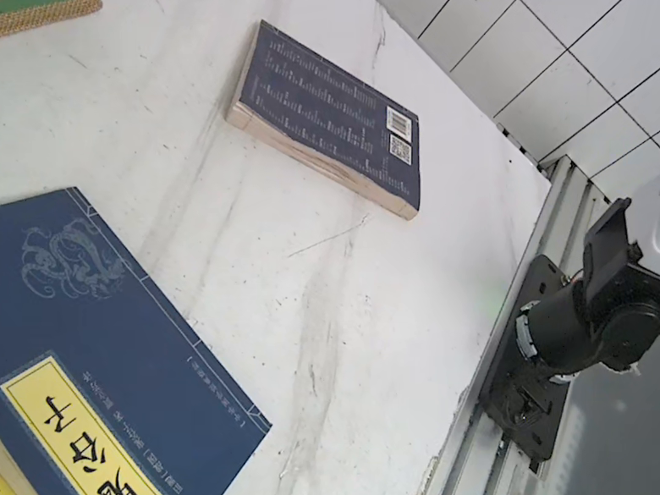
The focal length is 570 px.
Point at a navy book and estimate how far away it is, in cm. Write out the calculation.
Location: (314, 111)
Edge pixels: (243, 69), (419, 166)
Span in pixels = √((419 - 243)² + (166 - 69)²) = 201 px
Real span ≈ 18.4 cm
Depth = focal length × real span / span in pixels = 570 × 18.4 / 201 = 52.2 cm
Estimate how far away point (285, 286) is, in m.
0.408
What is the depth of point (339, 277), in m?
0.439
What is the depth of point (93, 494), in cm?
24.6
